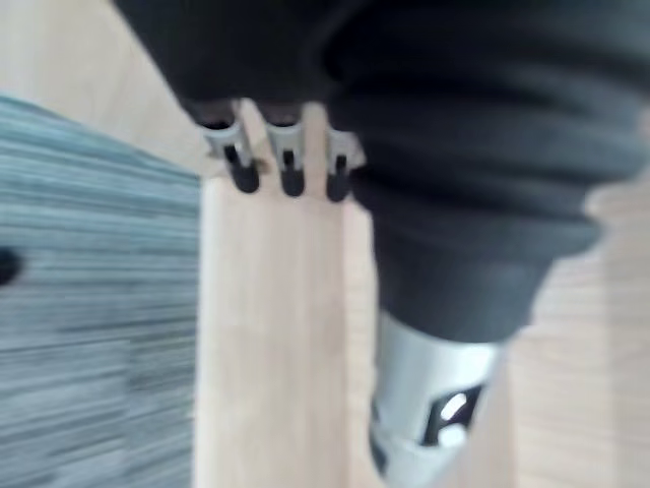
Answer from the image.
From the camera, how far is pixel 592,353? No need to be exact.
about 43 cm
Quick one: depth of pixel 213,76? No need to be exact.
about 6 cm
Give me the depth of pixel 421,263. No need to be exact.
about 8 cm
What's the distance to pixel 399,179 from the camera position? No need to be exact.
about 6 cm
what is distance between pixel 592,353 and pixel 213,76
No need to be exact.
about 57 cm
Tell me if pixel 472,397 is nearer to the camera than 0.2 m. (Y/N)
Y
